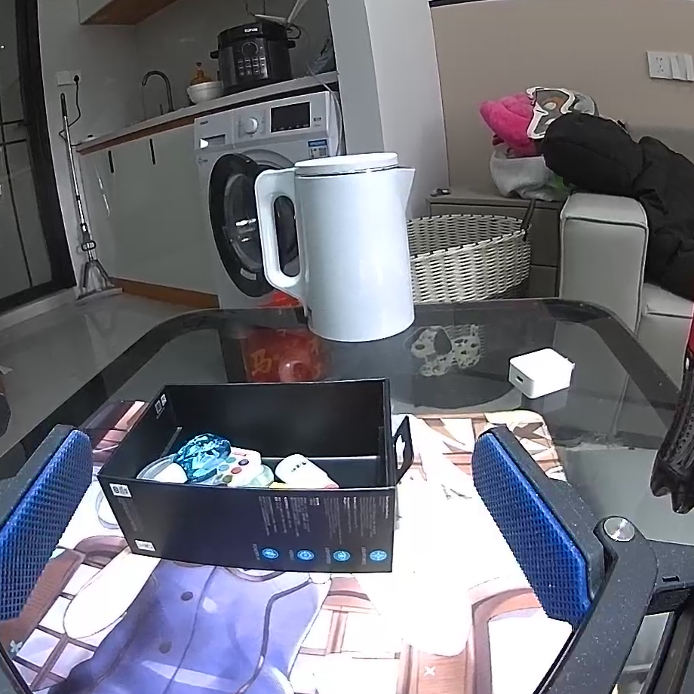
How far from the white adapter cube near (539, 373) is the crosswise-lying black box near (338, 424)? Tell me briefly.
Approximately 0.212 m.
Tell me the width of the white jug near (351, 284) in the real world. Tell me briefly.
About 0.196 m across.
Work out which of the crosswise-lying black box near (338, 424) and the white adapter cube near (539, 373) is closer to the camera. Answer in a sentence.
The crosswise-lying black box is closest.
What's the depth to the white jug near (351, 284)? Tell me briefly.
About 0.559 m from the camera.
